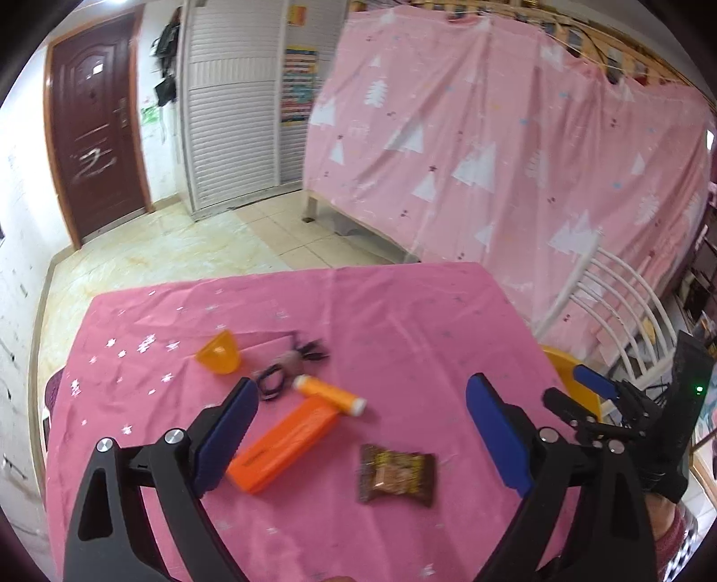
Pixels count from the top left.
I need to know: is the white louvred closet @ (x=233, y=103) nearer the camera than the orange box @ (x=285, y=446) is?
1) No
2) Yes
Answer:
1
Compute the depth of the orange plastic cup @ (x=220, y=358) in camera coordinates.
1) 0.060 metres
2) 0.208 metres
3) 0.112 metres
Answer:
2
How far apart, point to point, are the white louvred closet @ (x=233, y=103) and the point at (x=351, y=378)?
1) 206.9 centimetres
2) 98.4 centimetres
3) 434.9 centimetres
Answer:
1
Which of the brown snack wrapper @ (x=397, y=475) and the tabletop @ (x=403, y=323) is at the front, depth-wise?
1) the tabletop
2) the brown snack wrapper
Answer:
2
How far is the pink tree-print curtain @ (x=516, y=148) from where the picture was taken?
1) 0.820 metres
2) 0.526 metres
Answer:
1
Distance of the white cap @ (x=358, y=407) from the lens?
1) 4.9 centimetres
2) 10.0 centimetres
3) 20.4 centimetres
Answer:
3
